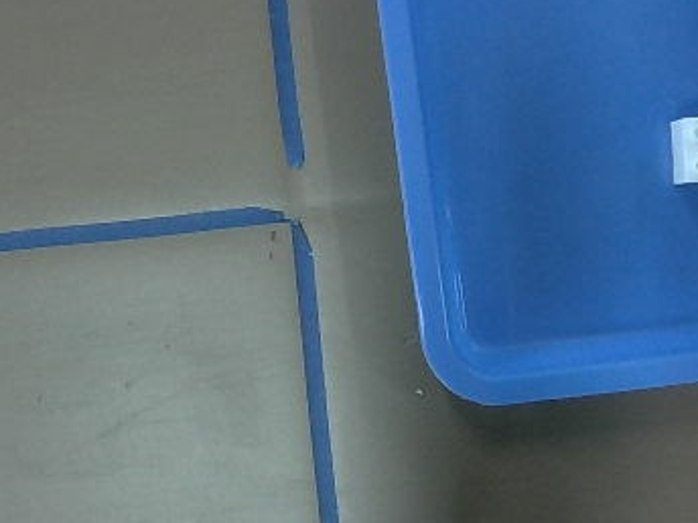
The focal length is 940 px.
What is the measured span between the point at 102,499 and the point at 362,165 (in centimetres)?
23.1

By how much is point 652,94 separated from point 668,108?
0.01 meters

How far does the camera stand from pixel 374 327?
19.61 inches

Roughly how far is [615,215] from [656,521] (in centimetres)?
16.3

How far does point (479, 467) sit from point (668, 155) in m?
0.19

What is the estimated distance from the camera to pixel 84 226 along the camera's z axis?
19.82 inches

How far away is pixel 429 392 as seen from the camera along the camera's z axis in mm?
498

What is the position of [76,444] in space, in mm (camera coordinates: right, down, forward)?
(-149, 100, 508)

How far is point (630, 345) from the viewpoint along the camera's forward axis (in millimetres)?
484

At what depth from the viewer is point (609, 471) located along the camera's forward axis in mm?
496

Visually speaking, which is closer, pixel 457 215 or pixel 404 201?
pixel 404 201

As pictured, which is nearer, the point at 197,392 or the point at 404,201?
the point at 404,201

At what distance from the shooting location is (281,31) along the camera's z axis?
494 mm

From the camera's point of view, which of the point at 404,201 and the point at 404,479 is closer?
the point at 404,201

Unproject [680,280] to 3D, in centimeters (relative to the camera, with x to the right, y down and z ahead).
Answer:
(17.1, 1.0, 48.9)

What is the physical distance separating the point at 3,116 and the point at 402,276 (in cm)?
23.1

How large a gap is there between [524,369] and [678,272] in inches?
3.83

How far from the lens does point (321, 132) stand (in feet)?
1.62

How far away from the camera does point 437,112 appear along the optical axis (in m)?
0.49

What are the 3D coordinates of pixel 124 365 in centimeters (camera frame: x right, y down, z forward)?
(-12.2, 5.7, 50.6)

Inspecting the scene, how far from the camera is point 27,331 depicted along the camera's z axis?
0.51 meters
